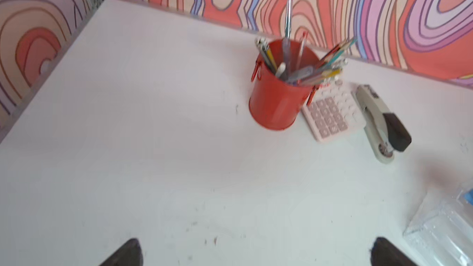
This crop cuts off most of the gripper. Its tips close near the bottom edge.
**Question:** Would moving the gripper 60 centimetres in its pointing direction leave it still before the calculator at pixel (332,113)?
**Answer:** no

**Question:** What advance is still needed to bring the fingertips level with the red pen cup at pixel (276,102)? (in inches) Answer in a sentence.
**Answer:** The along-axis distance from the fingertips to the red pen cup at pixel (276,102) works out to 10.6 inches.

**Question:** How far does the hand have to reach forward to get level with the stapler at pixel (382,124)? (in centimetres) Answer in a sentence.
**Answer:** Moving straight along its axis, the tool tip reaches the level of the stapler at pixel (382,124) after 31.4 centimetres.

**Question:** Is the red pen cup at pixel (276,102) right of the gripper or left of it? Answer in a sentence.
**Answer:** From the hand's current position, the red pen cup at pixel (276,102) is to the right.

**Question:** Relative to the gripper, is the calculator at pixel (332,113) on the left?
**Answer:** no

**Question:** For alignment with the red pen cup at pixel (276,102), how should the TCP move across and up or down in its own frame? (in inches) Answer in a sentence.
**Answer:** To center the red pen cup at pixel (276,102) on the tool axis, the gripper moves 1.4 inches to the right and 2.0 inches down.

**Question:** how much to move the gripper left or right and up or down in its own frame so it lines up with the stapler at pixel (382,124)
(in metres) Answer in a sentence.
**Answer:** To center the stapler at pixel (382,124) on the tool axis, the gripper moves 0.234 metres to the right and 0.110 metres down.

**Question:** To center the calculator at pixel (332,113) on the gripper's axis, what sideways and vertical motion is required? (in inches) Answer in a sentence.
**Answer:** The alignment correction needed for the calculator at pixel (332,113) in the gripper frame is 5.8 inches to the right and 3.9 inches down.

